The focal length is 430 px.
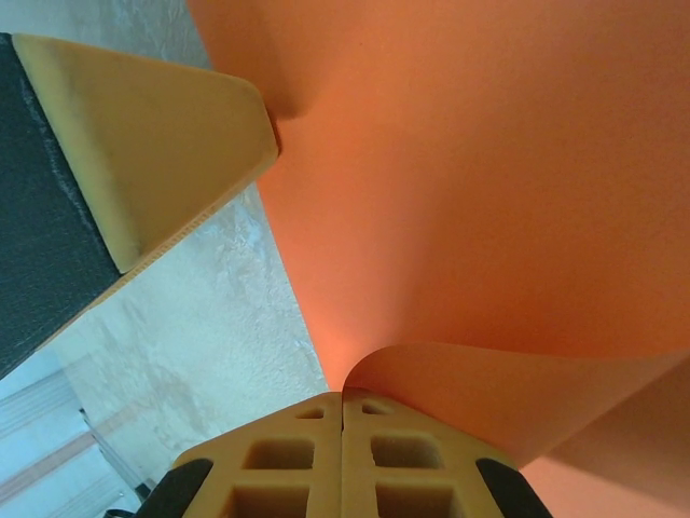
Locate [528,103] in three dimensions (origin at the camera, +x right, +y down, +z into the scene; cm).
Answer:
(2.7, -2.2, 6.0)

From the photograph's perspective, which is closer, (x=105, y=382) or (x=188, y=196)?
(x=188, y=196)

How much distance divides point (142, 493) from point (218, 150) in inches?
21.58

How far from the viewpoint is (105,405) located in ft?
1.456

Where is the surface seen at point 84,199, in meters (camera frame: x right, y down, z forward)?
(-0.038, -0.009, 0.063)

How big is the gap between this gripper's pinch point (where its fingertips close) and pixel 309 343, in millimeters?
34

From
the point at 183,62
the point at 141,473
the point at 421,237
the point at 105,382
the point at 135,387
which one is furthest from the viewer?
the point at 141,473

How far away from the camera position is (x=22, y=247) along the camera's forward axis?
0.061 metres

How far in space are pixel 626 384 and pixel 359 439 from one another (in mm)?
43

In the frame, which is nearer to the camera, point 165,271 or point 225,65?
point 225,65

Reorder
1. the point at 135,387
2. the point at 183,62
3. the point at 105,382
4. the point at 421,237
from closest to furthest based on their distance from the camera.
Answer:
the point at 421,237
the point at 183,62
the point at 135,387
the point at 105,382

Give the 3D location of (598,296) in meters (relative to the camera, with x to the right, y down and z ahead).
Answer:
(0.039, 0.006, 0.064)

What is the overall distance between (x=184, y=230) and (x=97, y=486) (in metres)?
0.773

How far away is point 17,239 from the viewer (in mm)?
61

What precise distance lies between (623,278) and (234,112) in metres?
0.071

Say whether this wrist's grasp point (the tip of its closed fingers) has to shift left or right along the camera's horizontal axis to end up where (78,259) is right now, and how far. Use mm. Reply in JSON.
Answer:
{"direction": "left", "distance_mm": 41}

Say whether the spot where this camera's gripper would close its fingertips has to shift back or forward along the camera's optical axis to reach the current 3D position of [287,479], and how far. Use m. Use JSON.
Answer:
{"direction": "back", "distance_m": 0.035}

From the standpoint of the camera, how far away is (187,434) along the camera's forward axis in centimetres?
26.3

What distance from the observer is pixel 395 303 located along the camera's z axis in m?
0.093

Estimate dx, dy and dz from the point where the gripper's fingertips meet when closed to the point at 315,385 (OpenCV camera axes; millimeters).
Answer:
(-9, 7, 39)

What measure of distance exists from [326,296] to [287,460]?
0.144 ft

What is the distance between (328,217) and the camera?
9.7 centimetres

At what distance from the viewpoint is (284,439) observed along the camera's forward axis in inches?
2.82

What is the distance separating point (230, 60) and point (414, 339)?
77mm

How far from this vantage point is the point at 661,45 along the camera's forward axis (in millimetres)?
49

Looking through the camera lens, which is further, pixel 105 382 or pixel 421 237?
pixel 105 382

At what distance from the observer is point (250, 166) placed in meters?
0.083
